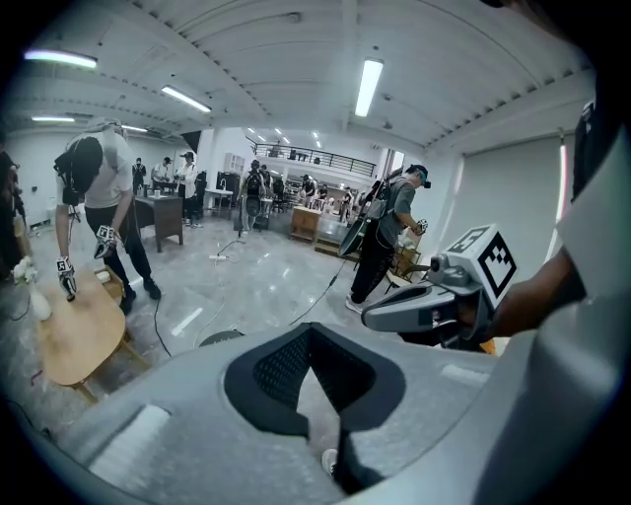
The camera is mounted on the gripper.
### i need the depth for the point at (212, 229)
2.922 m.

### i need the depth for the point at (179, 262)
1.576 m.

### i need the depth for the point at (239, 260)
2.037 m.

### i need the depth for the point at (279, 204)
4.377 m.

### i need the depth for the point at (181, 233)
1.927 m.

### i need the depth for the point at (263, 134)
3.947 m.

